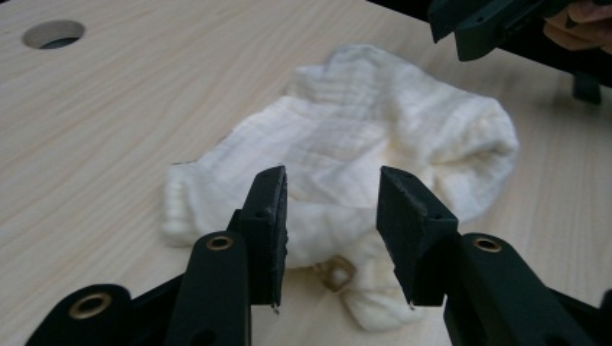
<question>Find the distance between the surface at <234, 49> and the camera. Answer in inches.</question>
<answer>11.2</answer>
<question>closer to camera: the surface at <397, 332> or the surface at <176, 38>?</question>
<answer>surface at <397, 332></answer>
<question>What's the range from the camera to the surface at <312, 94>, in inches?</question>
<answer>10.0</answer>
<question>Find the distance between the surface at <208, 62> and the camera. Answer in inches.</question>
<answer>10.7</answer>
